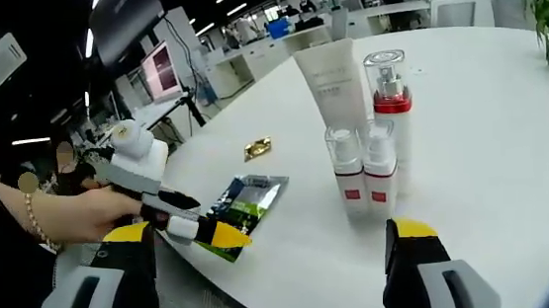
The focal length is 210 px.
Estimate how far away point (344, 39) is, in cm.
16.8
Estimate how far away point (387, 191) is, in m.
0.164
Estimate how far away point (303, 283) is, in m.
0.178
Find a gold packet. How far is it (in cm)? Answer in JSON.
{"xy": [262, 146], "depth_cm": 45.9}
